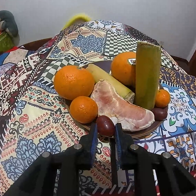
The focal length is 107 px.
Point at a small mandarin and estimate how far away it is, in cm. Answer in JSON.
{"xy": [84, 109], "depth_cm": 12.4}
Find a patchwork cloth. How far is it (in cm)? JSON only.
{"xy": [29, 100], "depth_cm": 14.3}
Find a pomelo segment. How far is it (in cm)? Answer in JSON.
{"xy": [121, 106], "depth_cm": 14.0}
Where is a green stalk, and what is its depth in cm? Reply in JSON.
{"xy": [147, 74], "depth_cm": 13.0}
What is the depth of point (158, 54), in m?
0.12
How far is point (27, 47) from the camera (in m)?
0.58
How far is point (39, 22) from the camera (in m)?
0.84
